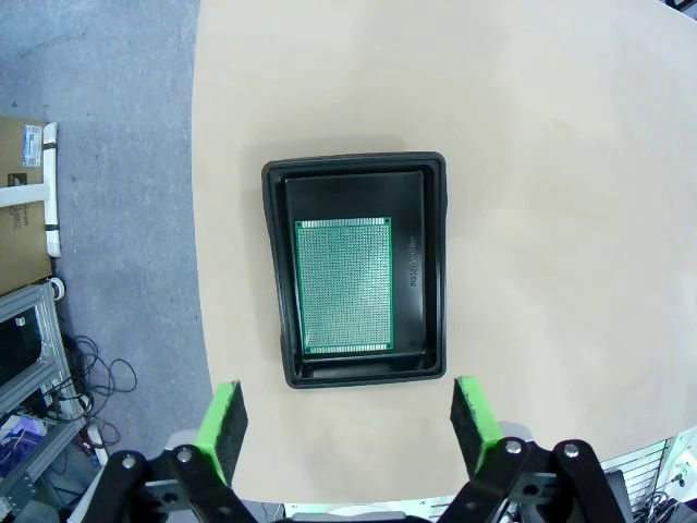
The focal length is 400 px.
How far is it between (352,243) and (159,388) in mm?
1307

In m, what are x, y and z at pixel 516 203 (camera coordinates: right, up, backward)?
(0.149, 0.056, -0.325)

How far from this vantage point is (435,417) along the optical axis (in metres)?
0.37

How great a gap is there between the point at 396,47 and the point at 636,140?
264 millimetres

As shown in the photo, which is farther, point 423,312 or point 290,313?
point 423,312

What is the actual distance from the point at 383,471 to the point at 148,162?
3.761ft

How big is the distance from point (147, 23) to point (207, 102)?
112.6 centimetres

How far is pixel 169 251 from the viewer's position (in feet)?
3.90

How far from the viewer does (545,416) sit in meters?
0.38

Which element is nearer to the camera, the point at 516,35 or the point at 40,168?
the point at 516,35

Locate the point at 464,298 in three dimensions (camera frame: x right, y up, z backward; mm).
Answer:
(103, -28, -343)

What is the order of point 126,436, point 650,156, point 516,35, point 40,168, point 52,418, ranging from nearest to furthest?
point 516,35, point 650,156, point 40,168, point 52,418, point 126,436

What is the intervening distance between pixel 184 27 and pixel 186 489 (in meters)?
1.34

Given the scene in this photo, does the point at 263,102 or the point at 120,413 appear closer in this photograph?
the point at 263,102

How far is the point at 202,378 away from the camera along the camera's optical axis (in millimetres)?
1297

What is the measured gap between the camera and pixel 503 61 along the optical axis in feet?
0.97

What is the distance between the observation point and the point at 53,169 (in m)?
1.08

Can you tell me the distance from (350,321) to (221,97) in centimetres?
22.2

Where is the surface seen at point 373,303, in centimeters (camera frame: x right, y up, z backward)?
(2.0, -3.2, -33.7)

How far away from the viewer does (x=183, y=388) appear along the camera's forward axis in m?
1.31

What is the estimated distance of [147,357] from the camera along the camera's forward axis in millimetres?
1276

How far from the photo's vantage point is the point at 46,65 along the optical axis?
3.303 feet

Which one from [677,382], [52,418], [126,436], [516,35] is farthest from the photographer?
[126,436]
